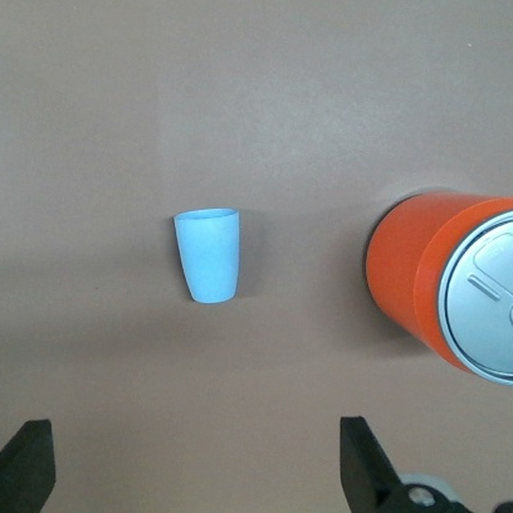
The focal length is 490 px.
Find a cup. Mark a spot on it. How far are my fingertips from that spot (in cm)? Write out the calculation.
Where the fingertips would meet: at (197, 425), depth ≈ 16.4 cm
Cup: at (208, 233), depth ≈ 56.5 cm
Ahead = object depth - fingertip depth = 56.5 - 16.4 = 40.1 cm
Right of the fingertips ≈ -1.4 cm
Down from the fingertips ≈ -7.7 cm
Distance = √(ahead² + right² + down²) = √(40.1² + (-1.4)² + (-7.7)²) = 40.9 cm
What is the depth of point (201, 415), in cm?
67.4
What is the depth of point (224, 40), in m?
0.599
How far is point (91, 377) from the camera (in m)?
0.666
